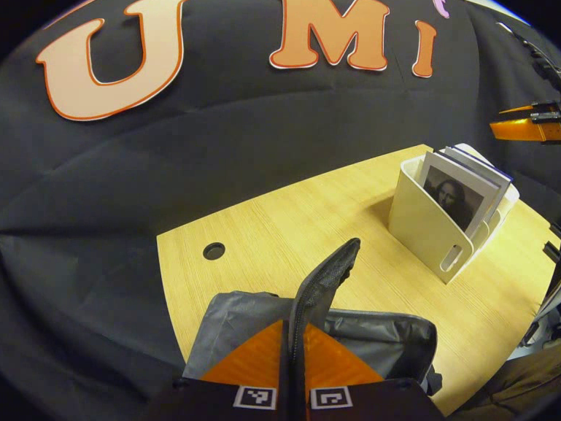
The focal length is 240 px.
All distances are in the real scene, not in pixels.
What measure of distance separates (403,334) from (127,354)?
0.756 m

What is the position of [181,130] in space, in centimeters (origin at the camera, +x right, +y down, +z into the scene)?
(-23.1, -21.6, 48.2)

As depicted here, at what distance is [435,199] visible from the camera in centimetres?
43.7

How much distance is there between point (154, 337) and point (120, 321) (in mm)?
131

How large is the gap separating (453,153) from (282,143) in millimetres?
461

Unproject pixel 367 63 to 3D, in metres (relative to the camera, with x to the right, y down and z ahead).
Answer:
(0.251, -0.506, 0.533)

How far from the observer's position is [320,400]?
52 millimetres

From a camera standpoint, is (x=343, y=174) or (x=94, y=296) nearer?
(x=94, y=296)

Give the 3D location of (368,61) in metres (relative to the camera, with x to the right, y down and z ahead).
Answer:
(0.253, -0.514, 0.528)

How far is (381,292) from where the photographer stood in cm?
44.0

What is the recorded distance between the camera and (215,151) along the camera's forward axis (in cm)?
56.6

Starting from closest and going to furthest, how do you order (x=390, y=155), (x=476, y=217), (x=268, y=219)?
(x=476, y=217)
(x=268, y=219)
(x=390, y=155)

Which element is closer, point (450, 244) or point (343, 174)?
point (450, 244)

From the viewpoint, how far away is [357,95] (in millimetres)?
625

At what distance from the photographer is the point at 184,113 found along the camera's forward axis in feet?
1.499

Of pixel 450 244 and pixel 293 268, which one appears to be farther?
pixel 293 268

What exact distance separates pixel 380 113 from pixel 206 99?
1.905ft

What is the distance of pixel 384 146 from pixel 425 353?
2.699ft

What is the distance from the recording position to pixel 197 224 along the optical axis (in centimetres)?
67.3

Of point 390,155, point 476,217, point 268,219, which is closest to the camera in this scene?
point 476,217

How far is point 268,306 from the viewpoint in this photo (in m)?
0.411

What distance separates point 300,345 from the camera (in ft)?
0.318

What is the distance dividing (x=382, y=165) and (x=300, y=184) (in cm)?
35.9
